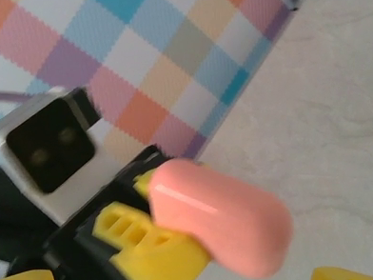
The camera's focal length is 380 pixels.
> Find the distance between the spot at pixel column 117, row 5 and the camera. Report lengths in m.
0.690
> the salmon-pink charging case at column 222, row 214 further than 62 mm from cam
yes
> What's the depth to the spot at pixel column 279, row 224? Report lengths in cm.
13.4
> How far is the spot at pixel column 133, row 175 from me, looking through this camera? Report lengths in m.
0.215
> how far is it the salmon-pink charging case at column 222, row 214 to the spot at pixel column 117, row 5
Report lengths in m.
0.636
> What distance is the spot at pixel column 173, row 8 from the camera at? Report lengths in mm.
739
